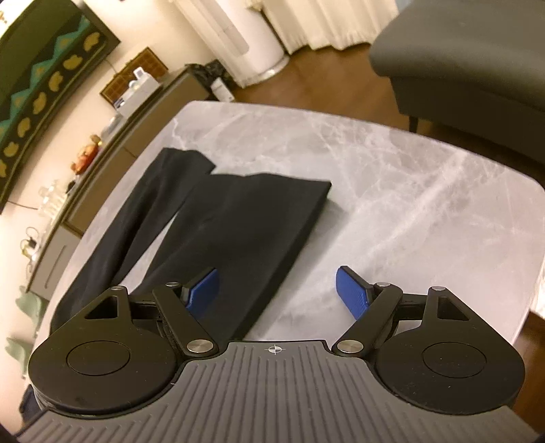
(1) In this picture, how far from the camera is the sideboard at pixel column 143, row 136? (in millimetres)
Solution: 1299 millimetres
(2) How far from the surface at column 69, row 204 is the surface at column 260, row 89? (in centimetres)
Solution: 143.5 centimetres
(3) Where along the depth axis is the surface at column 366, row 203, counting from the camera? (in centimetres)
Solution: 17.4 centimetres
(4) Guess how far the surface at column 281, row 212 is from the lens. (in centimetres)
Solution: 20.3 centimetres
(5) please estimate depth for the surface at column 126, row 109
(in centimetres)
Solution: 119.6 centimetres
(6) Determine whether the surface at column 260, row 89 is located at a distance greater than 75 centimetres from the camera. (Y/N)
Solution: Y
